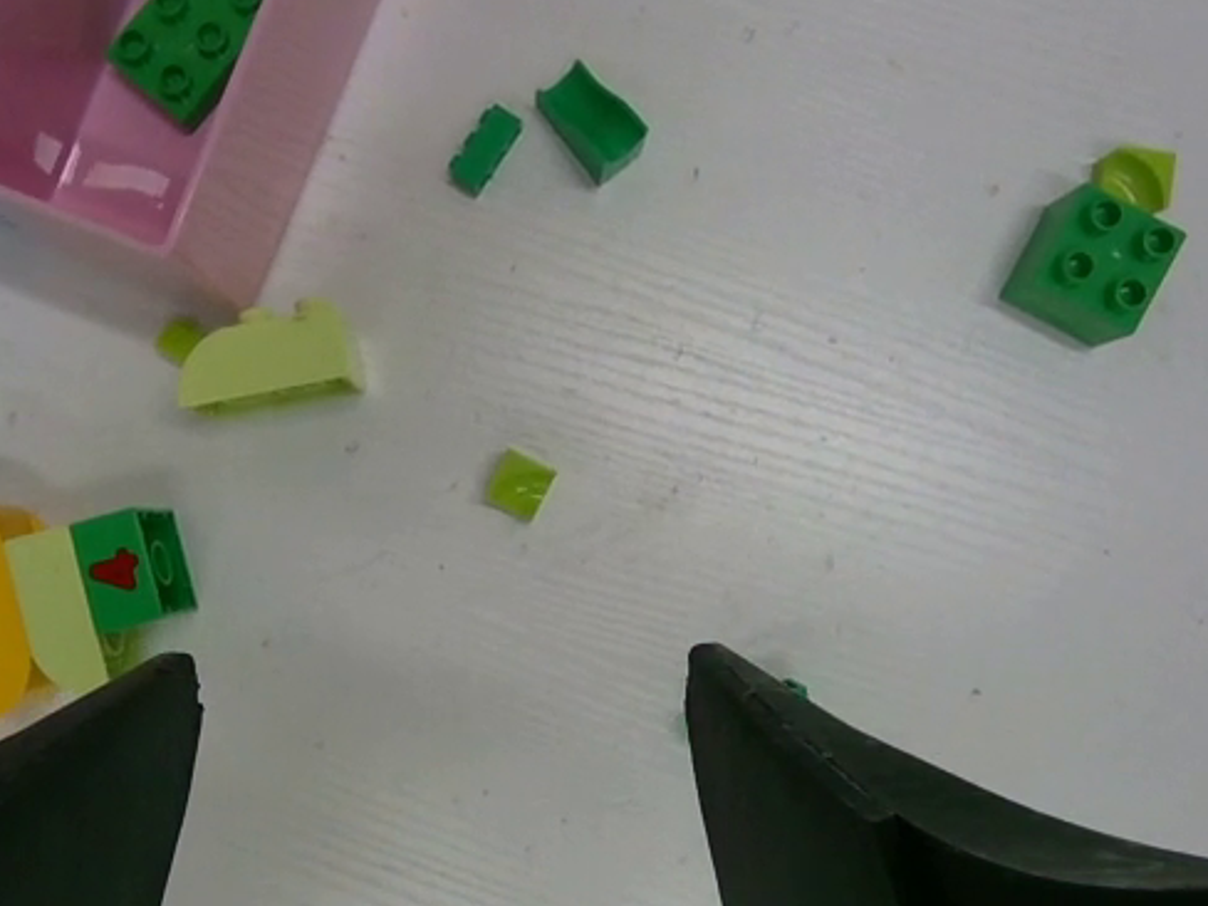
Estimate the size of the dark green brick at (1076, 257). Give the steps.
Actual span ≈ 3.7 cm
Edge pixels: (1032, 234), (1154, 299)
Apparent span = √((1154 − 1032)² + (299 − 234)²) = 138 px
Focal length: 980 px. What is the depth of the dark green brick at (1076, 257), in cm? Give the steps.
Distance = focal length × actual span ÷ apparent span = 980 × 3.7 ÷ 138 = 26.3 cm
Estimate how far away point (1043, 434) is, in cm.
28.5
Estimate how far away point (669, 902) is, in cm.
29.1
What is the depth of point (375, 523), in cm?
29.3
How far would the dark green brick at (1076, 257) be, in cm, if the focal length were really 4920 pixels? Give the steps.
Distance = focal length × actual span ÷ apparent span = 4920 × 3.7 ÷ 138 = 131.9 cm
